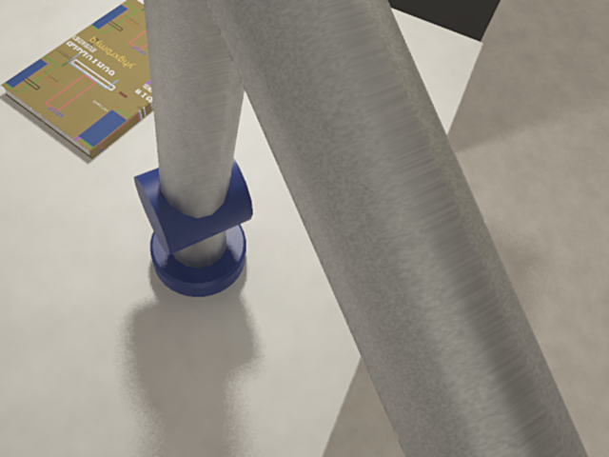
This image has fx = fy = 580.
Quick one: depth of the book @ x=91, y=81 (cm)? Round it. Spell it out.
Eighty-one centimetres
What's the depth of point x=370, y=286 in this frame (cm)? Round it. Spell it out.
Twenty-one centimetres
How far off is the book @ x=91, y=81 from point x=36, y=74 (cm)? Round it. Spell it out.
Eight centimetres
